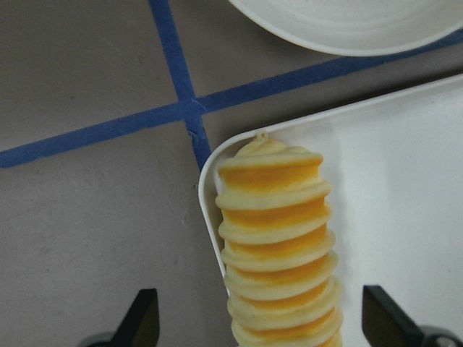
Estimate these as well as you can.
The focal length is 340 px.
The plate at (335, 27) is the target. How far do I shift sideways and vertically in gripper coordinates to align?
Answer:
right by 1.7 inches and up by 5.2 inches
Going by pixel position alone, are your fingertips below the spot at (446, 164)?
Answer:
yes
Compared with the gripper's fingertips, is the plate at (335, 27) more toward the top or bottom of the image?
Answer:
top
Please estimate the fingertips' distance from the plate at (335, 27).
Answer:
5.6 inches
